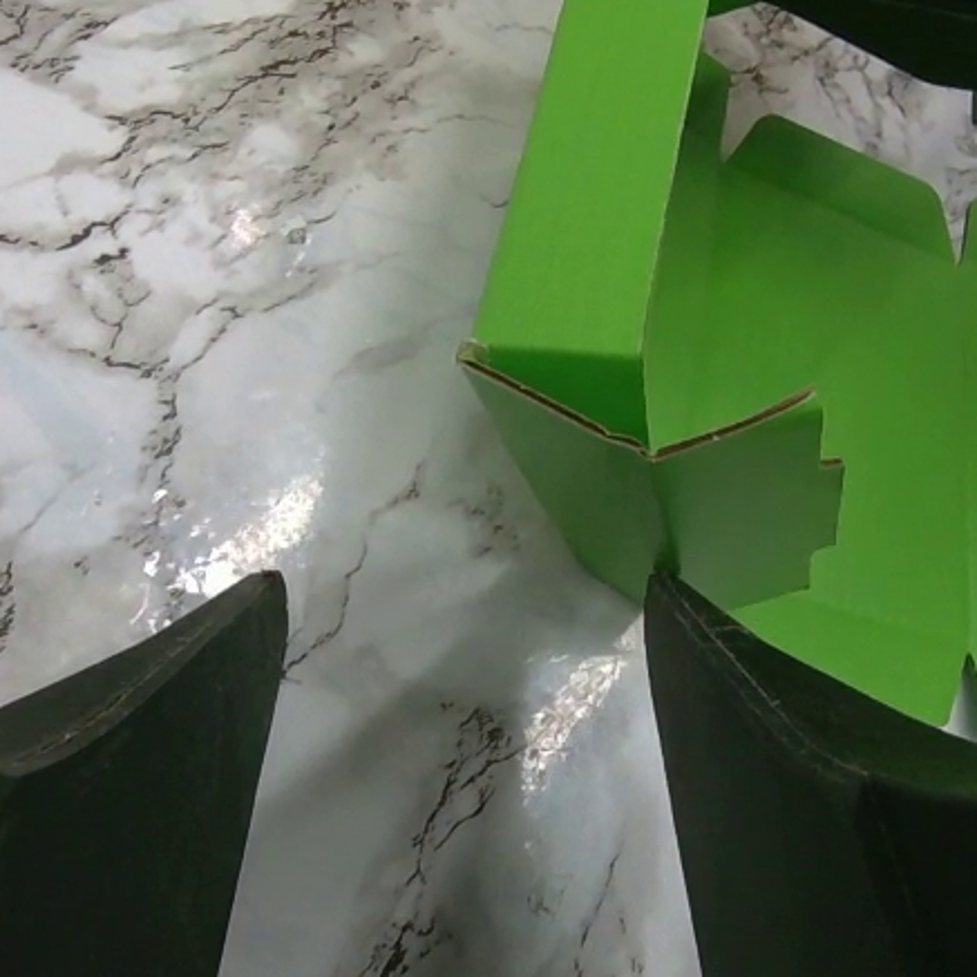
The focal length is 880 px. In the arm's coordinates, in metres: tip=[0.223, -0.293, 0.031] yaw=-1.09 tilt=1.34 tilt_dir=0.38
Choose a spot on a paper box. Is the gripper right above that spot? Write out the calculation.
Paper box: at (709, 332)
Where the gripper would land: (428, 625)
Offset right in the image ≈ 0.070 m
Offset up in the image ≈ 0.083 m
Image right, in the arm's axes = (cos(yaw), sin(yaw)) = (cos(-1.09), sin(-1.09)) = (0.462, -0.887)
Image up, in the arm's axes = (-sin(yaw), cos(yaw)) = (0.887, 0.462)
Move = offset right * image right + offset up * image up = 0.070 * (0.462, -0.887) + 0.083 * (0.887, 0.462) = (0.106, -0.024) m
New position = tip + move = (0.223, -0.293) + (0.106, -0.024) = (0.329, -0.317) m
Distance to move = sqrt(0.106^2 + (-0.024)^2) = 0.109 m
Lined up (within 0.02 m)? 0.109 >= 0.02, so no
